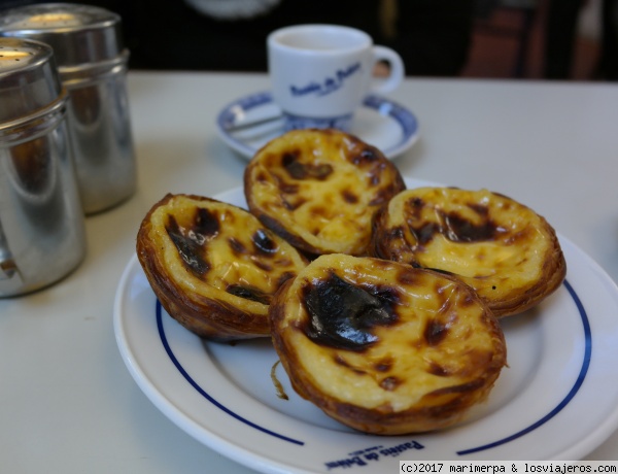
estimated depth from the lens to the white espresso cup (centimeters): 50.2
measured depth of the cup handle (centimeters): 55.6
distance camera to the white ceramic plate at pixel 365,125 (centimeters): 55.0
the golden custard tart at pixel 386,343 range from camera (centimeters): 34.2
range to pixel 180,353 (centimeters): 35.6
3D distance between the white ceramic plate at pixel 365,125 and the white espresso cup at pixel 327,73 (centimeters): 5.7
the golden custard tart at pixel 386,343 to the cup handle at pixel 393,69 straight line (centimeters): 25.6
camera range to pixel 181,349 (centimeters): 35.8
